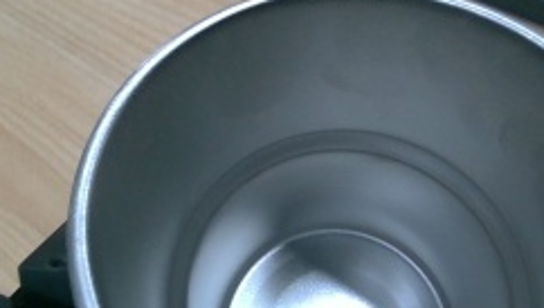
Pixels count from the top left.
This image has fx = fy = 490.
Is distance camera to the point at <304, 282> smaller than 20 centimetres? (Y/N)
Y.

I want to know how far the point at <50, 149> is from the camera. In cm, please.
20.0 centimetres.

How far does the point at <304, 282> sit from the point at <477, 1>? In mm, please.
178 millimetres.

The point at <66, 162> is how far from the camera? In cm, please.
19.5 centimetres.

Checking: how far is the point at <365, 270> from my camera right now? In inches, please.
4.3 inches.

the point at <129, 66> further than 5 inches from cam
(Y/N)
Y.

